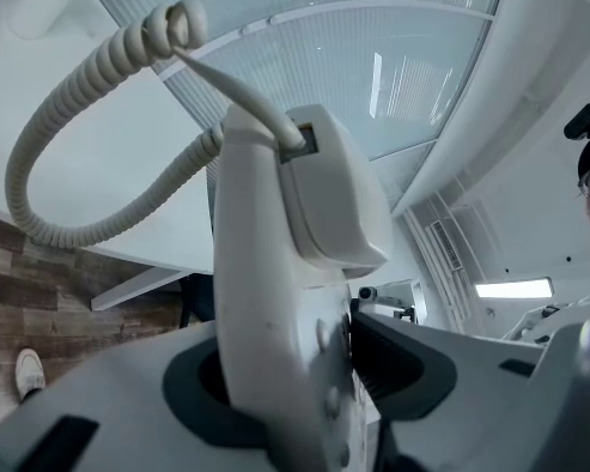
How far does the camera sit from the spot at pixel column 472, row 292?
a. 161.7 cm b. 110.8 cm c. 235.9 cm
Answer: c. 235.9 cm
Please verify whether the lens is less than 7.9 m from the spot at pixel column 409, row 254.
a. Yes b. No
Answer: a. Yes
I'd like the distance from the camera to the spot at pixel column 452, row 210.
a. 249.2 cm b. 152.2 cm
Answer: a. 249.2 cm
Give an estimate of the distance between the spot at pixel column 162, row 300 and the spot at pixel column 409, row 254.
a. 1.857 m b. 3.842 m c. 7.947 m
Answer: b. 3.842 m
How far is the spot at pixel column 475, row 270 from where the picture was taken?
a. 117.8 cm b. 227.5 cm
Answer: b. 227.5 cm
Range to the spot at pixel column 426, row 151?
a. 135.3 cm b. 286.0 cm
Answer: a. 135.3 cm
